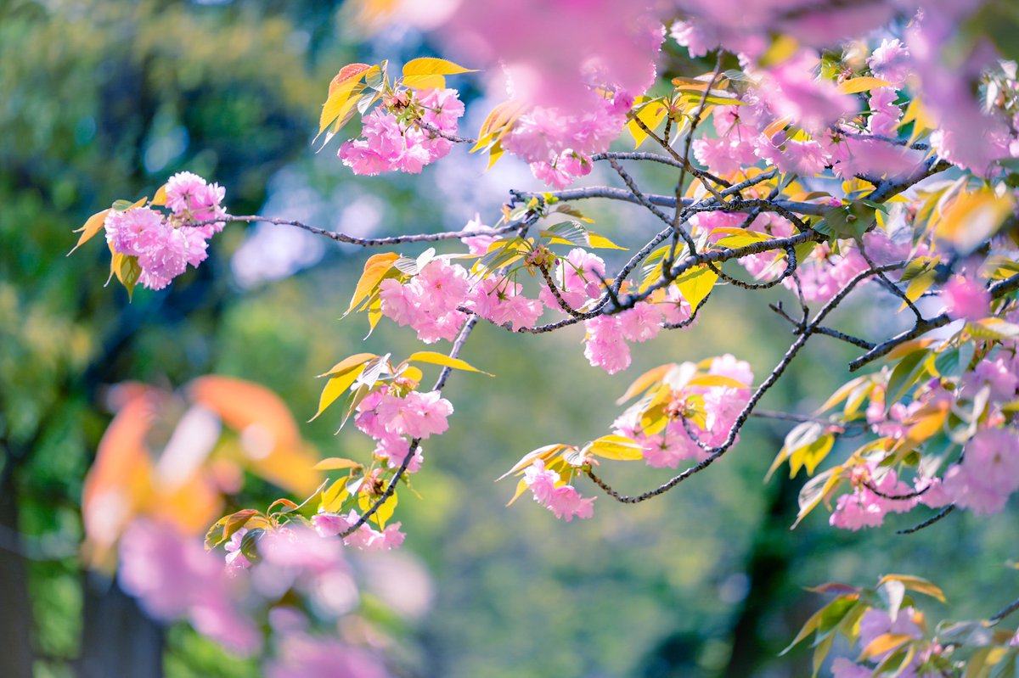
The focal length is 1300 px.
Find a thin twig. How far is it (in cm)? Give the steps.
Location: (417, 439)
Edges: (343, 538), (475, 316)
Apparent size = √((475 − 343)² + (538 − 316)²) = 258 px
Actual size ≈ 23.3 cm
Depth = focal length × actual size ÷ apparent size = 1300 × 23.3 ÷ 258 = 117.4 cm
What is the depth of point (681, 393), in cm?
128.5
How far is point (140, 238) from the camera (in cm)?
117.3
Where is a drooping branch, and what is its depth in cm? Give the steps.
Location: (358, 239)
Edges: (188, 224), (518, 227)
Apparent size = √((518 − 188)² + (227 − 224)²) = 330 px
Actual size ≈ 28.1 cm
Depth = focal length × actual size ÷ apparent size = 1300 × 28.1 ÷ 330 = 110.7 cm
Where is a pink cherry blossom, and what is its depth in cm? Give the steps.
Location: (182, 584)
Edges: (124, 533), (258, 647)
Apparent size = √((258 − 124)² + (647 − 533)²) = 176 px
Actual size ≈ 7.8 cm
Depth = focal length × actual size ÷ apparent size = 1300 × 7.8 ÷ 176 = 57.6 cm
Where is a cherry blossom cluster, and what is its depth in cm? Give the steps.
Location: (250, 592)
Edges: (121, 554), (383, 663)
Apparent size = √((383 − 121)² + (663 − 554)²) = 284 px
Actual size ≈ 13.1 cm
Depth = focal length × actual size ÷ apparent size = 1300 × 13.1 ÷ 284 = 60.0 cm
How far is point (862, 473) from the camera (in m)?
1.292
